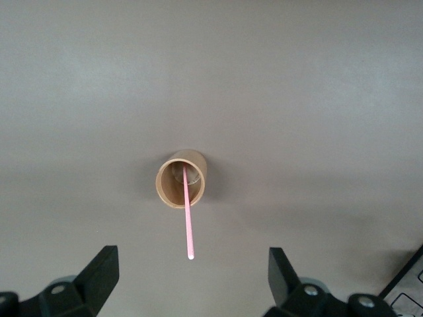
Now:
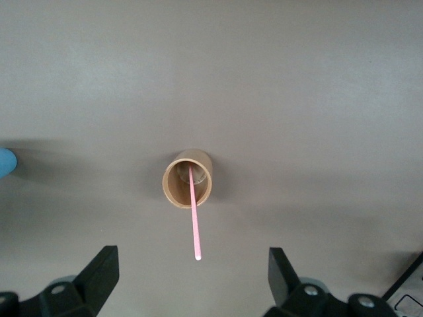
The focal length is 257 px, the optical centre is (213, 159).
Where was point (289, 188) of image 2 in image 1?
[284, 188]
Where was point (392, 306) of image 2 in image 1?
[389, 305]
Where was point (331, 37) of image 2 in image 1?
[323, 37]
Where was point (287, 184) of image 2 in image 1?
[282, 184]
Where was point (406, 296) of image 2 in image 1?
[402, 294]
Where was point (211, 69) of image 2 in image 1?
[205, 70]
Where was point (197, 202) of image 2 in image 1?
[190, 202]
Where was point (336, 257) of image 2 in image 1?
[332, 257]
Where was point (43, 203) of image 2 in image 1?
[39, 204]
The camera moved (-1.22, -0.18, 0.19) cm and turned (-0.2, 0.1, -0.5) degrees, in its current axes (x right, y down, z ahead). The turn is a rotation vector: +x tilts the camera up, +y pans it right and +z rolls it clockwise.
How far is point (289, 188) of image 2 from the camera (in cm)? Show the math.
Match in image 1: (284, 188)
Lens distortion: small
Without the rotation = (284, 188) rotated by (0.2, -0.1, 0.5) degrees = (283, 188)
Disparity in x = 283 - 289 = -6 px, too small to triangulate
Depth by eye ~ 53.1 cm
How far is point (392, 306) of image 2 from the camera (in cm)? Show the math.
Match in image 1: (389, 305)
Lens distortion: small
Without the rotation = (389, 305) rotated by (0.2, -0.1, 0.5) degrees = (387, 305)
Disparity in x = 387 - 392 = -5 px, too small to triangulate
Depth by eye ~ 57.1 cm
